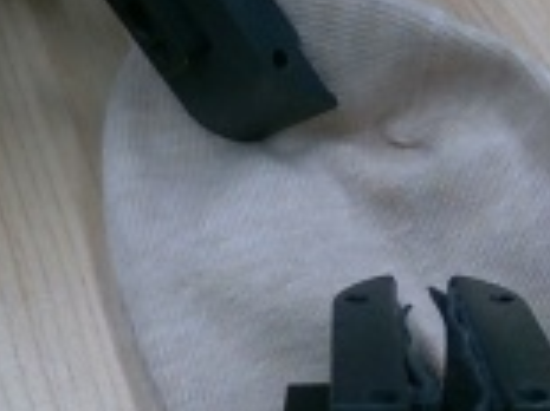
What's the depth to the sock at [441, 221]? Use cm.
11 centimeters
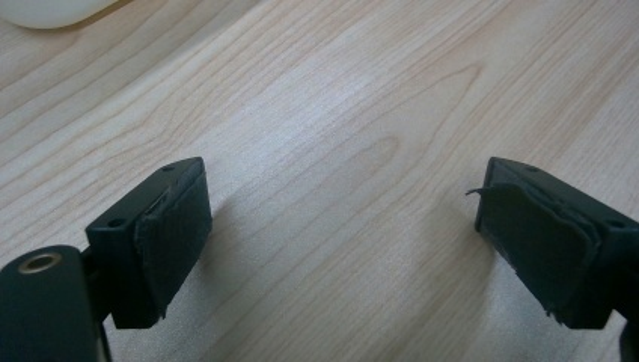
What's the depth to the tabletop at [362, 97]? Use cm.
12 centimeters
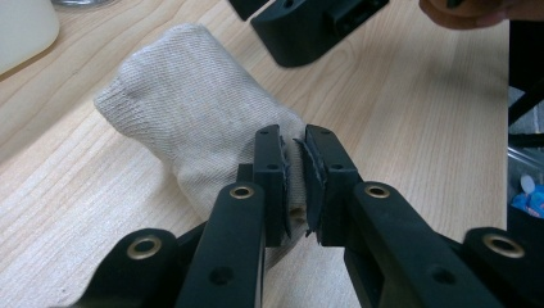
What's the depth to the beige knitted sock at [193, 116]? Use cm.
10 centimeters
